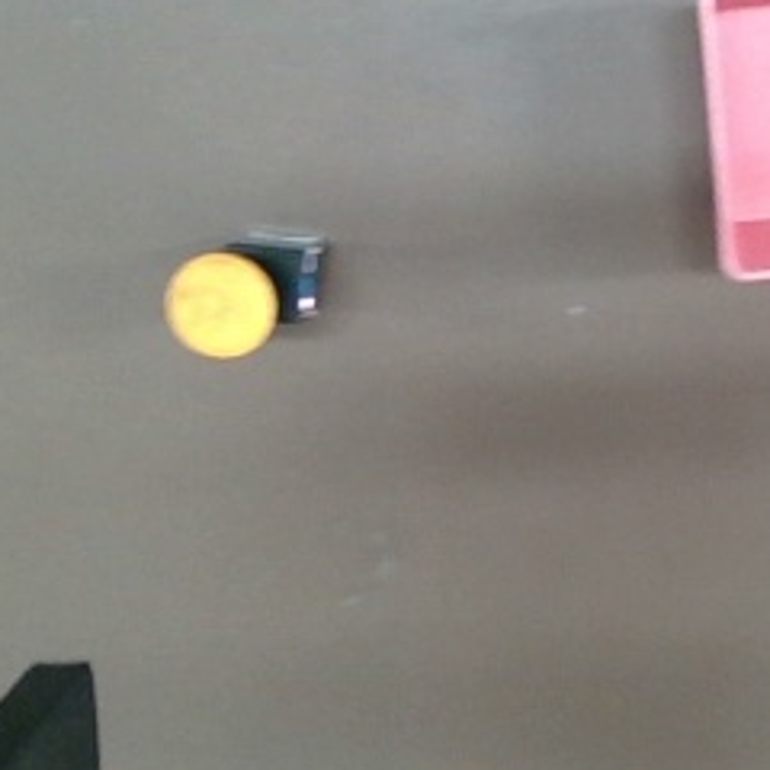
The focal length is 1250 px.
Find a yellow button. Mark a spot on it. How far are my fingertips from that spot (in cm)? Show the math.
Where the fingertips would meet: pixel (475, 704), depth ≈ 16.4 cm
Yellow button: pixel (216, 303), depth ≈ 41.9 cm
Ahead = object depth - fingertip depth = 41.9 - 16.4 = 25.5 cm
Right of the fingertips ≈ -10.4 cm
Down from the fingertips ≈ -4.3 cm
Total distance = √(ahead² + right² + down²) = √(25.5² + (-10.4)² + (-4.3)²) = 27.9 cm
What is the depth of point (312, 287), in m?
0.50
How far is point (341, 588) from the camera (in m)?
0.55
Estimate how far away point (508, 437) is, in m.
0.54
